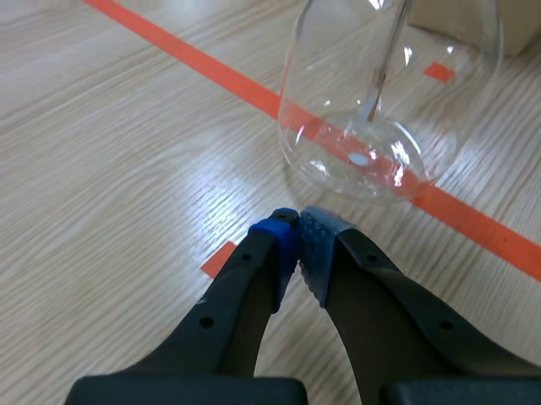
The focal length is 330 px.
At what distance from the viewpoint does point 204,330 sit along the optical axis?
65 mm

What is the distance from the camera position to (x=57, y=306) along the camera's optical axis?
145mm

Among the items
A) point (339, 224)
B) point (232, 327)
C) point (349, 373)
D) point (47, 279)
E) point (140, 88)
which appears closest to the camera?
point (232, 327)

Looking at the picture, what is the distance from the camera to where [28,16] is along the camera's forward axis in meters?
0.29

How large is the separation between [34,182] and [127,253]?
77 mm

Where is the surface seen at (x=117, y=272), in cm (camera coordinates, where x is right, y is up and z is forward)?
(-7.3, -2.9, 15.5)

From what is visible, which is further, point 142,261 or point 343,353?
point 142,261

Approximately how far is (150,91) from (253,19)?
12.4cm

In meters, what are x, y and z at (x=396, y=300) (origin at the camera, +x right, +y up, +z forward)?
(0.027, -0.020, 0.073)

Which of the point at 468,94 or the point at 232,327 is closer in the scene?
the point at 232,327

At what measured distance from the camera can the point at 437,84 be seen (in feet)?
0.79

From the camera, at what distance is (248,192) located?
0.598 ft

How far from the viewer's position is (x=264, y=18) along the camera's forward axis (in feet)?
0.96

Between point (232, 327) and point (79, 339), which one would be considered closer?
point (232, 327)

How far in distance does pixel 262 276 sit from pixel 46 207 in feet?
0.48

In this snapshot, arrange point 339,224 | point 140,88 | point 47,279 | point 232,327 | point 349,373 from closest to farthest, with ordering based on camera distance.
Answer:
point 232,327, point 339,224, point 349,373, point 47,279, point 140,88

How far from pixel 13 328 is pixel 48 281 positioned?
0.02 m

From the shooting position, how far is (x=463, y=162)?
0.20 meters

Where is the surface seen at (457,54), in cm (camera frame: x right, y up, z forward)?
(14.9, 12.6, 26.5)

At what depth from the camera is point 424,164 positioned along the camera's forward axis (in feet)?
0.64

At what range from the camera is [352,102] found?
22.7cm

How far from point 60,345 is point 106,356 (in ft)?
0.07

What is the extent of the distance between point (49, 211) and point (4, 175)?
1.67 inches
